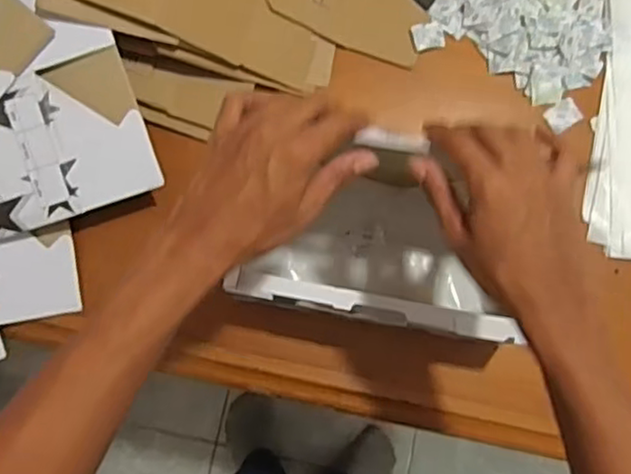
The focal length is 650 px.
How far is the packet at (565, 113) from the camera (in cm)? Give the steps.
Endpoints: (548, 125), (577, 105)
Actual size ≈ 3.9 cm
Apparent size = √((577 − 548)² + (125 − 105)²) = 35 px
Depth = focal length × actual size / apparent size = 650 × 3.9 / 35 = 72.4 cm
